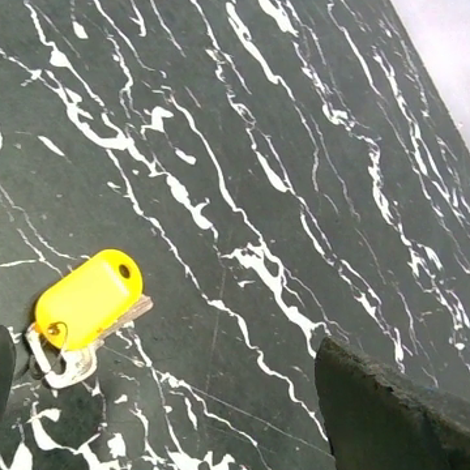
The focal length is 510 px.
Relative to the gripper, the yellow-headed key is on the left.
